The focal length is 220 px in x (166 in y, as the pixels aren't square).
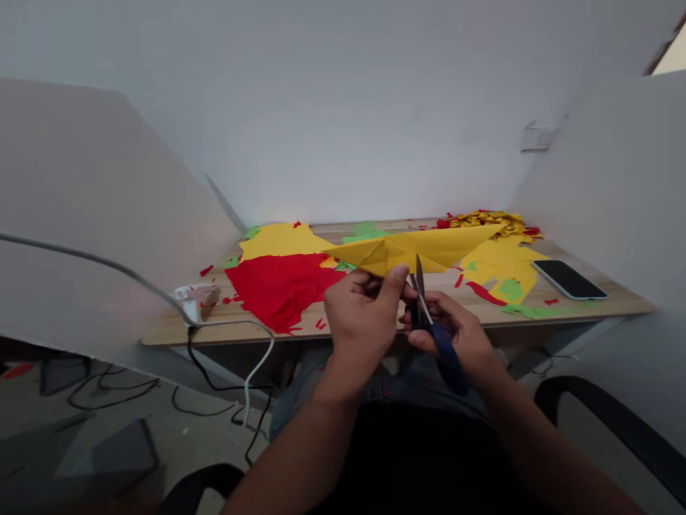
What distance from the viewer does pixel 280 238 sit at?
792mm

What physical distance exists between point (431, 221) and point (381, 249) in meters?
0.703

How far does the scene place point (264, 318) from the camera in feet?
1.524

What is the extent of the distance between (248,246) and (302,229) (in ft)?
0.632

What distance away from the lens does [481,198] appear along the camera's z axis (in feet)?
2.632

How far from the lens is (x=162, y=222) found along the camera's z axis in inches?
30.30

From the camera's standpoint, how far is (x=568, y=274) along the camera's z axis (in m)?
0.459

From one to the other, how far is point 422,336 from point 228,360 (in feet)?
2.940

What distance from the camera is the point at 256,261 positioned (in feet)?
2.225

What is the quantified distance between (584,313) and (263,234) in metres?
0.914

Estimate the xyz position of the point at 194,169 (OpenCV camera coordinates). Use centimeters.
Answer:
(-47.2, -37.8, 77.8)

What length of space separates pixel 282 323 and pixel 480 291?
1.397 ft

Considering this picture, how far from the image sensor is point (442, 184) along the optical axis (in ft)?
2.707

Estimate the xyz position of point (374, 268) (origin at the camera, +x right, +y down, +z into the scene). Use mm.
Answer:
(28, 12, 190)

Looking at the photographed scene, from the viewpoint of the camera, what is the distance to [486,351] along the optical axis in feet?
0.619

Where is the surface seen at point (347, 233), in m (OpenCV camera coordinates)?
(0.019, -0.110, 0.773)

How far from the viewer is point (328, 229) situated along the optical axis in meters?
0.813
